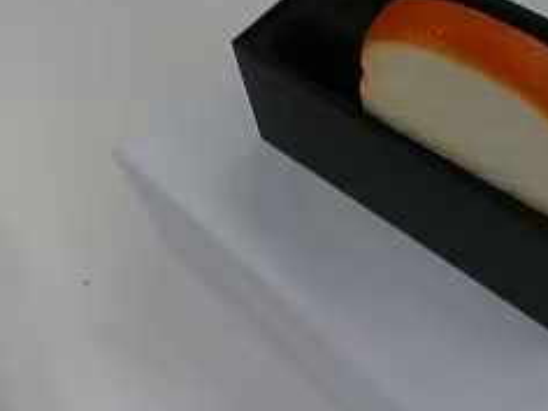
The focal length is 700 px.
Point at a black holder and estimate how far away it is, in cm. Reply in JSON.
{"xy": [440, 214], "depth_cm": 30.1}
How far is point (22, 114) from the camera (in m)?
0.527
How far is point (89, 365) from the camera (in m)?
0.416
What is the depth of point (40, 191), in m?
0.487
